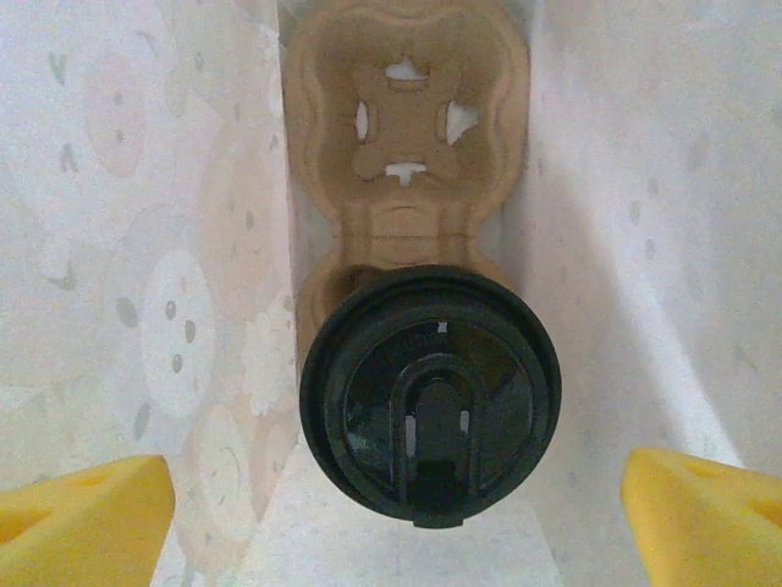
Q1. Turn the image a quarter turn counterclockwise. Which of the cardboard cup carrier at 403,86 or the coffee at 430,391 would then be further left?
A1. the cardboard cup carrier

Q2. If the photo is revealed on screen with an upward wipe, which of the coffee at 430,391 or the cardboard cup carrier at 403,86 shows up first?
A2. the coffee

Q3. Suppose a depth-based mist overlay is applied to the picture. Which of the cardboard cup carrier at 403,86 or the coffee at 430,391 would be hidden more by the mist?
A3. the cardboard cup carrier

